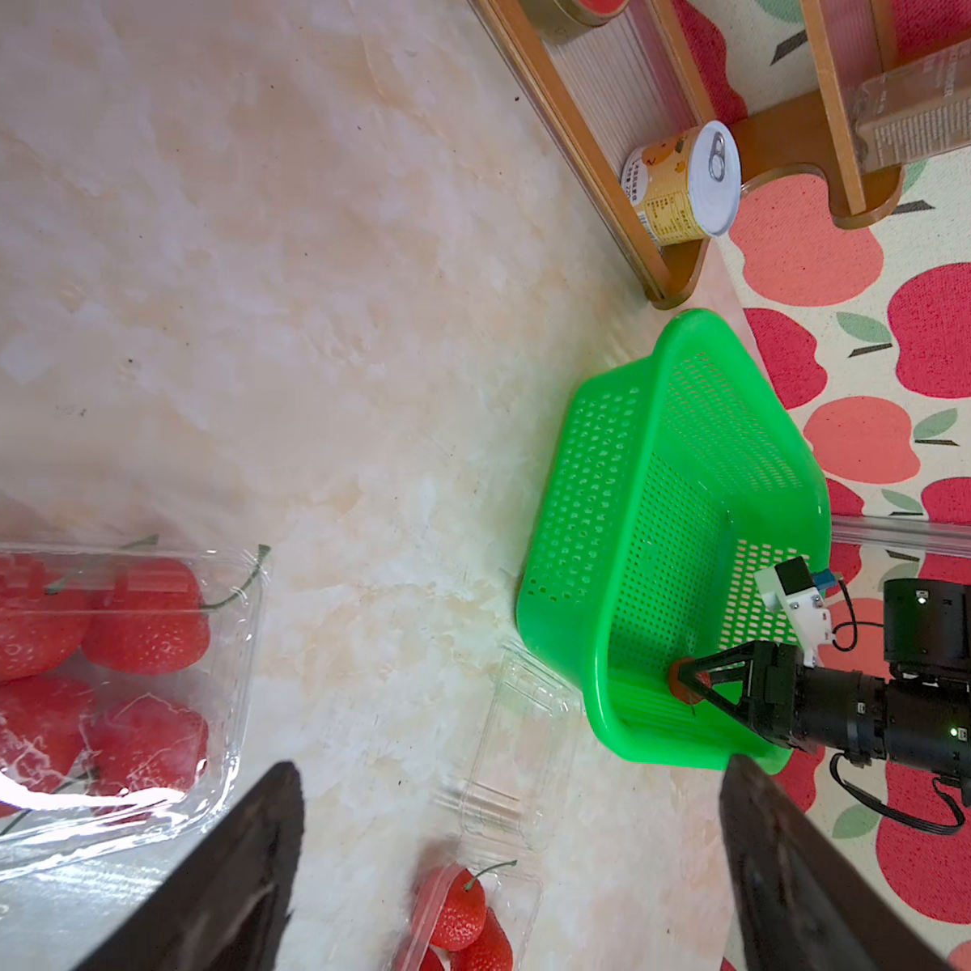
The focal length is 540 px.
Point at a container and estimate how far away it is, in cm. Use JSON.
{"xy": [684, 500], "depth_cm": 52.8}
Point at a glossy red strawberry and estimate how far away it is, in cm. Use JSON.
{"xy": [31, 713], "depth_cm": 17.2}
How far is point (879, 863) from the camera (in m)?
0.680
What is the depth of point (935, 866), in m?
0.652
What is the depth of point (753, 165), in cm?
46.6
